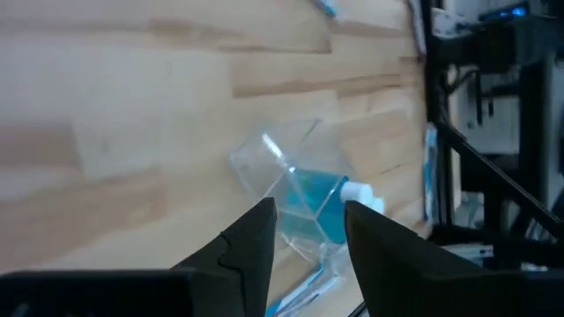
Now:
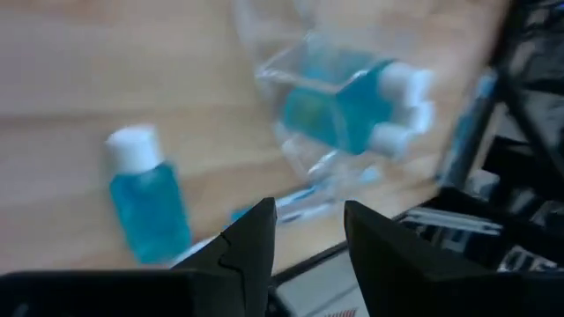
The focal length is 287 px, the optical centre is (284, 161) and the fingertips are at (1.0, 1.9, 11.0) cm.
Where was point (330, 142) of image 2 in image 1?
[320, 240]
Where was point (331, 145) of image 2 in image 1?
[322, 241]
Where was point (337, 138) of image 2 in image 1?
[325, 238]
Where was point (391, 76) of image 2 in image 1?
[347, 191]
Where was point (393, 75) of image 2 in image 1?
[348, 190]
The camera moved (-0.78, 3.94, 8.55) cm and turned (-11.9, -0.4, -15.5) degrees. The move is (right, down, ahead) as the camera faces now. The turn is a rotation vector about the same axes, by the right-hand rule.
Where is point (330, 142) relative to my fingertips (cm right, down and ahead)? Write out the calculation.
Match in image 1: (320, 240)
Lens distortion: small
With the camera's turn undone = (320, 240) rotated by (11.9, 0.4, 15.5) degrees = (307, 186)
Disparity in y = 186 - 142 = 44 px
Pixels from centre = 186 - 161 = 25 px
Depth = (focal length * move down - pixels from centre * move ahead) / disparity = (287 * 3.94 - 25 * 8.55) / 44 = (1130.78 - 213.75) / 44 = 917.03 / 44 = 20.8 cm
Right of the camera = (x - centre x) * depth / focal length = (330 - 284) * 20.8 / 287 = 3.3 cm
Down from the camera = (y - centre y) * depth / focal length = (142 - 161) * 20.8 / 287 = -1.4 cm
Offset = (right, down, depth) - fingertips = (3.3, -1.4, 20.8) - (1.0, 1.9, 11.0) = (2.3, -3.3, 9.8) cm
Between the fingers? no
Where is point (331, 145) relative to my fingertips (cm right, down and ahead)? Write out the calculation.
Match in image 1: (322, 241)
Lens distortion: small
With the camera's turn undone = (322, 241) rotated by (11.9, 0.4, 15.5) degrees = (308, 187)
Disparity in y = 187 - 145 = 42 px
Pixels from centre = 187 - 161 = 26 px
Depth = (focal length * move down - pixels from centre * move ahead) / disparity = (287 * 3.94 - 26 * 8.55) / 42 = (1130.78 - 222.3) / 42 = 908.48 / 42 = 21.6 cm
Right of the camera = (x - centre x) * depth / focal length = (331 - 284) * 21.6 / 287 = 3.5 cm
Down from the camera = (y - centre y) * depth / focal length = (145 - 161) * 21.6 / 287 = -1.2 cm
Offset = (right, down, depth) - fingertips = (3.5, -1.2, 21.6) - (1.0, 1.9, 11.0) = (2.5, -3.1, 10.6) cm
Between the fingers? no
